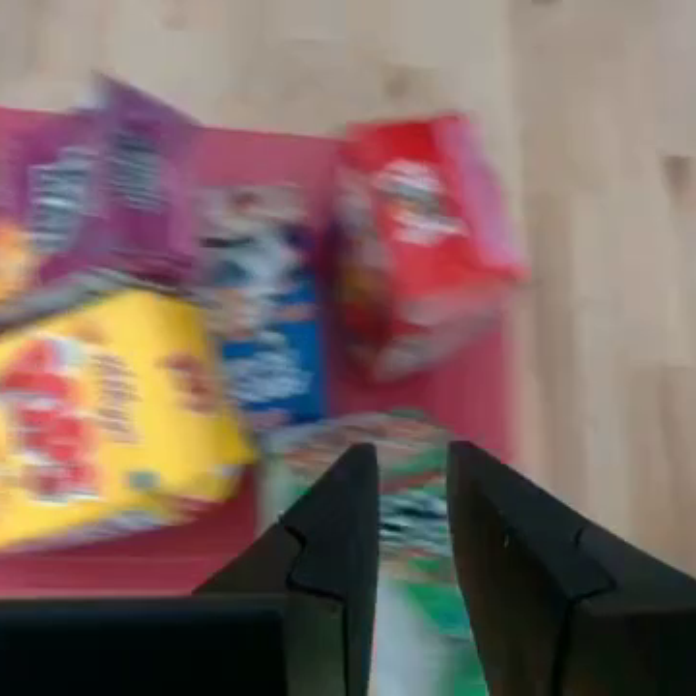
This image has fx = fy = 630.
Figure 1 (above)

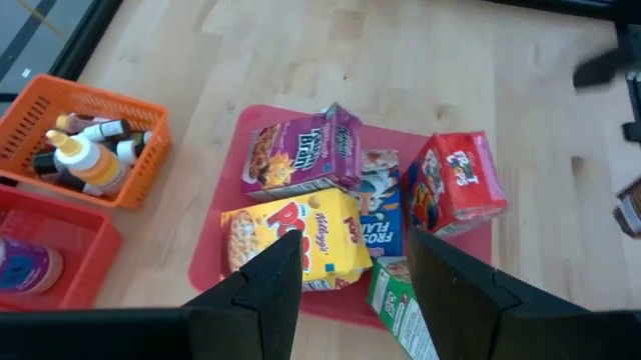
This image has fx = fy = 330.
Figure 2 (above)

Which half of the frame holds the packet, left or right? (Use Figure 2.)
right
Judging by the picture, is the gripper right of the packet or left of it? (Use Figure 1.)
right
